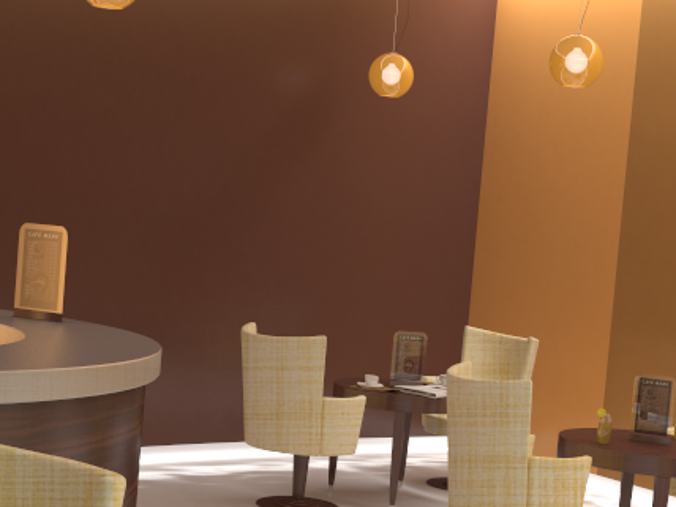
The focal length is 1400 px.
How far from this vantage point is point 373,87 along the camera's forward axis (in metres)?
9.30

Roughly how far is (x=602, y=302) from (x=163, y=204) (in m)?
2.99

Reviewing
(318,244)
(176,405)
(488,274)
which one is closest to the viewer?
(176,405)

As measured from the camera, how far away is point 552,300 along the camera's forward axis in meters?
9.79

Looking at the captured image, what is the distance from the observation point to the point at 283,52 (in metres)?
9.47

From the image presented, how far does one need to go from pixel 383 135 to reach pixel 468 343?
168 centimetres

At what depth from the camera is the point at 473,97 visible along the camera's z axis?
1045cm

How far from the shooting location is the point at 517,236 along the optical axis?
10.2 metres

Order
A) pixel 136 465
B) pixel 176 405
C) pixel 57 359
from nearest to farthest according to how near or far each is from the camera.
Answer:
pixel 57 359, pixel 136 465, pixel 176 405

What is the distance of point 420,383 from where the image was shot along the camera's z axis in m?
8.49

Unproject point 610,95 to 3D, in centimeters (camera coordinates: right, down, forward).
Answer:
(183, -106, 944)

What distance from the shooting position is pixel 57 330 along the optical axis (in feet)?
18.6

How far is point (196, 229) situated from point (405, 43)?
7.10 ft

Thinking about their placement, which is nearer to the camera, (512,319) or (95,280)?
(95,280)

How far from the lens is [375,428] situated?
10.2m

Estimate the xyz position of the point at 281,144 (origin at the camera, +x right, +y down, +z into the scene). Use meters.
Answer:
(-0.38, -0.73, 9.51)

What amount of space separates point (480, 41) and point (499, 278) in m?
1.77

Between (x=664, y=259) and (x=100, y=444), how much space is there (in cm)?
514

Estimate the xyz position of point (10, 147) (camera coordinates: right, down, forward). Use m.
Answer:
(-1.87, -0.60, 8.06)

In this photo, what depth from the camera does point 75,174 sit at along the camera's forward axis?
8.44m

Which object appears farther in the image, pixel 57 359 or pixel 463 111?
pixel 463 111

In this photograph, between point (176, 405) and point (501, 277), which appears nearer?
point (176, 405)

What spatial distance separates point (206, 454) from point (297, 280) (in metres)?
1.34
